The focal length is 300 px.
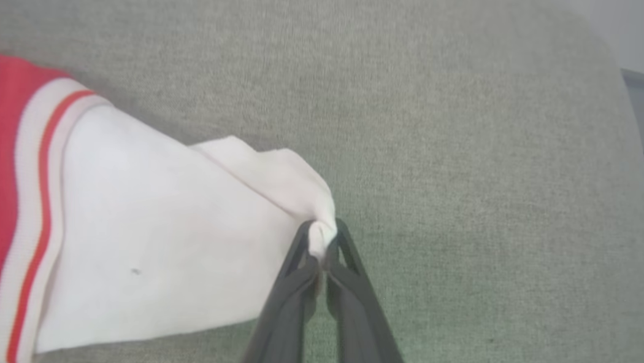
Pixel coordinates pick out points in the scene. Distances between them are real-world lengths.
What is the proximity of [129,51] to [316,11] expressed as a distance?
0.106 meters

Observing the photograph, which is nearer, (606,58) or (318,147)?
(318,147)

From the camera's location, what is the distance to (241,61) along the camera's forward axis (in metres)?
0.159

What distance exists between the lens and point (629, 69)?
0.605 m

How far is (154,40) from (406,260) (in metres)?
0.172

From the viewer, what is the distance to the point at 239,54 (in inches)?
6.30

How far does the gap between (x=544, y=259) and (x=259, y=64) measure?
0.616ft

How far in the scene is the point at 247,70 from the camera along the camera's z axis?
0.158m

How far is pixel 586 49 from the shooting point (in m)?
0.218

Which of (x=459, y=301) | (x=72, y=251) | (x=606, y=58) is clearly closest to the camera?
(x=72, y=251)

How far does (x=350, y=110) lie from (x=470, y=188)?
3.05 inches

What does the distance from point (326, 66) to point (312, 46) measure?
0.048 feet

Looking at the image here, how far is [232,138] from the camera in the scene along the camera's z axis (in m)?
0.130

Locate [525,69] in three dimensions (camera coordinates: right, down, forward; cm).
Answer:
(13.3, -7.3, 19.7)

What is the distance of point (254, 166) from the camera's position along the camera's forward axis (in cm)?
12.9

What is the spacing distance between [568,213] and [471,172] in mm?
66

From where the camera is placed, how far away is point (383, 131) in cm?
16.3

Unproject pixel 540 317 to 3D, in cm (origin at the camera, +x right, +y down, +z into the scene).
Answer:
(11.3, 7.1, 15.8)

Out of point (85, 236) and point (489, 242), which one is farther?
point (489, 242)

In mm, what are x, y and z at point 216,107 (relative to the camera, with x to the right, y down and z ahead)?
(-53, -37, 150)

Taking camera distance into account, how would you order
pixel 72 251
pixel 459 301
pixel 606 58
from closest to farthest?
pixel 72 251 → pixel 459 301 → pixel 606 58

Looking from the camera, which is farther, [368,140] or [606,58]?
[606,58]

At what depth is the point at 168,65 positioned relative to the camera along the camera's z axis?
15.2cm
